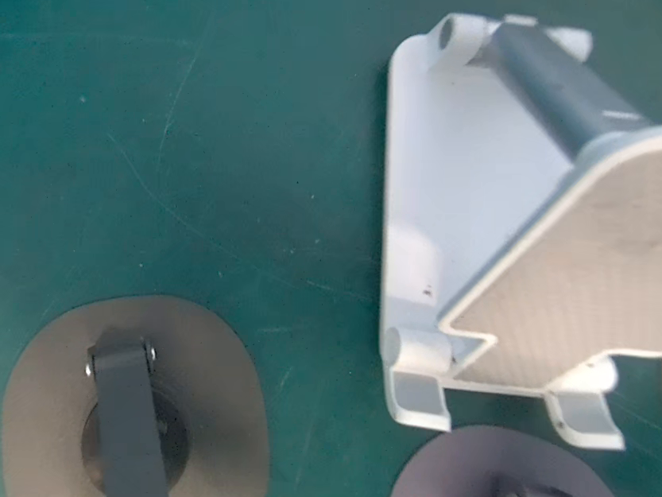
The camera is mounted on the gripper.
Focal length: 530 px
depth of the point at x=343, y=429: 7.1 inches.
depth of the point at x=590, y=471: 8.1 inches.
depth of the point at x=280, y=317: 7.0 inches.
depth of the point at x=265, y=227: 7.1 inches.
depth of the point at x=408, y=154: 7.7 inches.
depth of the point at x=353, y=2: 7.9 inches.
